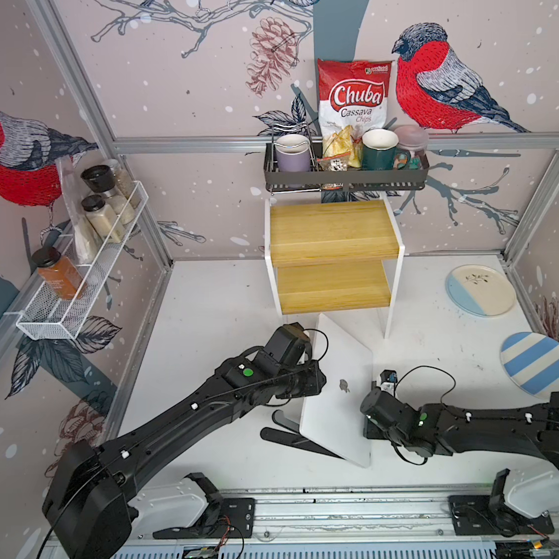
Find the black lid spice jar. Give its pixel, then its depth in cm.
(100, 215), 76.9 cm
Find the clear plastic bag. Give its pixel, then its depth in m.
(70, 168), 0.744 m
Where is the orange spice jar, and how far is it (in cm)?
(58, 272), 66.8 cm
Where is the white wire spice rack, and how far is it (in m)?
(67, 296), 0.673 m
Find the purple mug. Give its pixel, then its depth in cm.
(292, 150), 82.4 cm
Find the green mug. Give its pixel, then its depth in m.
(380, 151), 0.819 m
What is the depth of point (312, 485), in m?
0.80
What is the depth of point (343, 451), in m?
0.74
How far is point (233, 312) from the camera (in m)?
1.10
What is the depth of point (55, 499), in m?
0.42
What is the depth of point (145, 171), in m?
1.03
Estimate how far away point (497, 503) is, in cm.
64.3
